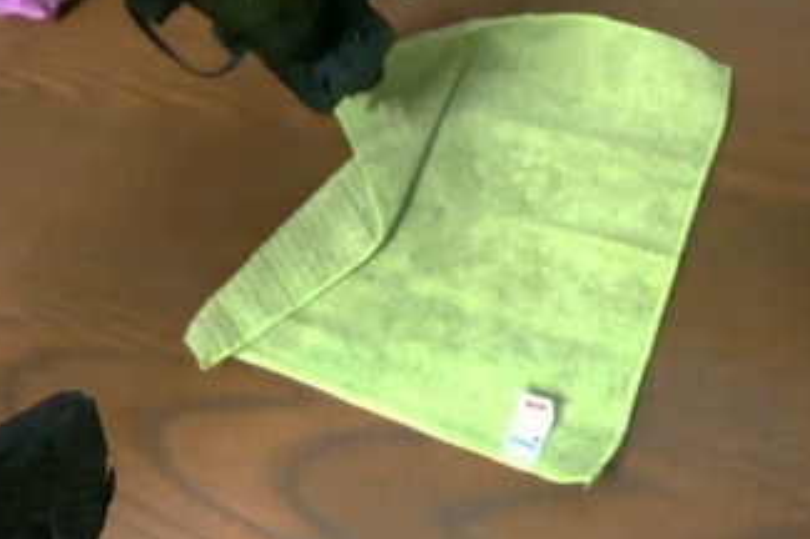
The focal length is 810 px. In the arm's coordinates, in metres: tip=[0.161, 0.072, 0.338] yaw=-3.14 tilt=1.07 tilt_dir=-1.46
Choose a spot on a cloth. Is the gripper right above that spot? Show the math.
Cloth: at (459, 285)
Where the gripper would land: below the image
Offset right in the image: about -0.077 m
Offset up in the image: about 0.196 m
Image right, in the arm's axes = (cos(yaw), sin(yaw)) = (cos(-3.14), sin(-3.14)) = (-1.000, -0.002)
Image up, in the arm's axes = (-sin(yaw), cos(yaw)) = (0.002, -1.000)
Move = offset right * image right + offset up * image up = -0.077 * (-1.000, -0.002) + 0.196 * (0.002, -1.000) = (0.077, -0.196) m
New position = tip + move = (0.161, 0.072) + (0.077, -0.196) = (0.238, -0.124) m
Length of the move = sqrt(0.077^2 + (-0.196)^2) = 0.211 m
Lined up (within 0.02 m)? 0.211 >= 0.02, so no
